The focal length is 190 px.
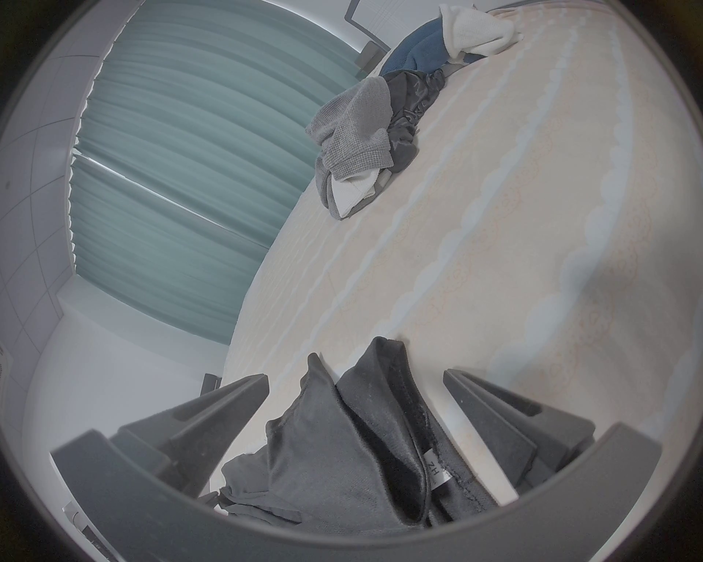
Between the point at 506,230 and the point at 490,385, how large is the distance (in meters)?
0.09

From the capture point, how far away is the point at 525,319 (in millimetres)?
71

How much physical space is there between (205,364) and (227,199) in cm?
197.2

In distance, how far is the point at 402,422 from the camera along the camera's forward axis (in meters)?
0.10

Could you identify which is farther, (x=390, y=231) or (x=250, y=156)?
(x=250, y=156)

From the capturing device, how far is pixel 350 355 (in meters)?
0.16

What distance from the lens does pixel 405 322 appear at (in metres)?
0.13

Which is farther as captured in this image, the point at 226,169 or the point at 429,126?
the point at 226,169

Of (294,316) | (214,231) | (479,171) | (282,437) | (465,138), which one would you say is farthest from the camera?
(214,231)

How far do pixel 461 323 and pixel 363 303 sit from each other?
3.76 inches

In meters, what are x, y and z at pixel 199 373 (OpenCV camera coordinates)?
(-1.822, 1.109, 1.779)

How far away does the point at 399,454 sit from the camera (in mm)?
87

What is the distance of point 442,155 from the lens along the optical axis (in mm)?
166

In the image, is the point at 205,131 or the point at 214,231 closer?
the point at 205,131

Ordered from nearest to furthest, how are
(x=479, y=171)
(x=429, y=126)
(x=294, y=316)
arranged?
(x=479, y=171) → (x=429, y=126) → (x=294, y=316)

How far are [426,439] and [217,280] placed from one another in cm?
212.2

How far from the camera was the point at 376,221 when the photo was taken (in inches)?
8.63

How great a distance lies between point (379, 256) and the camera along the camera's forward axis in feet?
0.61

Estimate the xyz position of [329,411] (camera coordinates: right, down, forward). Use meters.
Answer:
(-0.018, 0.113, 0.146)

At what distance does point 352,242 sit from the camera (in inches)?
9.64

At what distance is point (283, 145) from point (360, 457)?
1.60 metres

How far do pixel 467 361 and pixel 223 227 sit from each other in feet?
5.91

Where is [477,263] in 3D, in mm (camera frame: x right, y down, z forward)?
(77, -11, 103)
